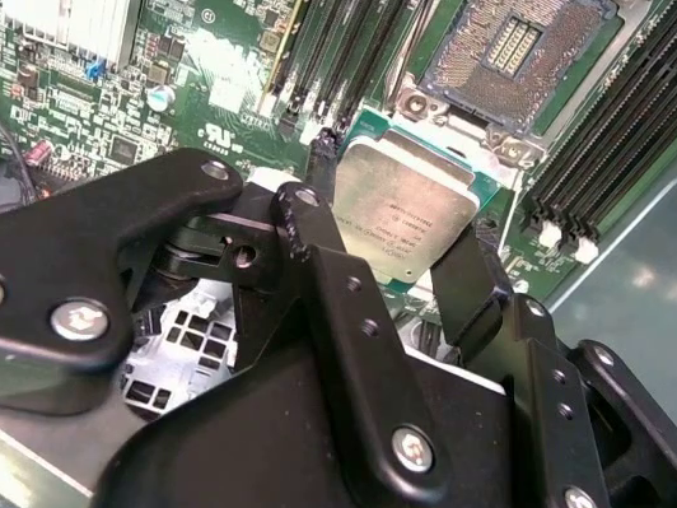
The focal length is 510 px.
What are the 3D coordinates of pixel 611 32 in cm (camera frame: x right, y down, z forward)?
(10.3, -8.4, 18.1)

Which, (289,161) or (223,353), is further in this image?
(223,353)

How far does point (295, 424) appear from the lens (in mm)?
67

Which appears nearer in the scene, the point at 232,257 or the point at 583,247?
the point at 232,257

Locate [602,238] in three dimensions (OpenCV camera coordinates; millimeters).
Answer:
(126, -7, 233)

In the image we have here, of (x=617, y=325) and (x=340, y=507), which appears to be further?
(x=617, y=325)

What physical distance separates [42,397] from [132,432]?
1.1cm

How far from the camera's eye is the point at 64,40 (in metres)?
0.19

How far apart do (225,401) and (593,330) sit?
0.21 meters

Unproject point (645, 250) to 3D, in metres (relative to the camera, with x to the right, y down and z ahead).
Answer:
(0.133, -0.002, 0.211)

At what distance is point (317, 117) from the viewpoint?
0.668 feet

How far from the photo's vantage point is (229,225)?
0.11 metres

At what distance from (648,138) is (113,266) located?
0.704 feet

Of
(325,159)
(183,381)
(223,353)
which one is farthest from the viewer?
(223,353)

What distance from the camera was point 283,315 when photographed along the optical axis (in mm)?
96

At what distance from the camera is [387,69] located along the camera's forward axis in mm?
197

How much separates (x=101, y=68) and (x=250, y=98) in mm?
61

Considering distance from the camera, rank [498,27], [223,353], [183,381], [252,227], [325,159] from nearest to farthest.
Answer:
[252,227], [325,159], [498,27], [183,381], [223,353]

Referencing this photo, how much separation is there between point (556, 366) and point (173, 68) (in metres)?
0.18

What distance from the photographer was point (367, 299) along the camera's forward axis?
0.09 metres

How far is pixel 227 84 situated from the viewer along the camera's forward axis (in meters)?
0.21

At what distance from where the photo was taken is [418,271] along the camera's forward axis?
0.533 feet

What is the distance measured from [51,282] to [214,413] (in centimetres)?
2.7
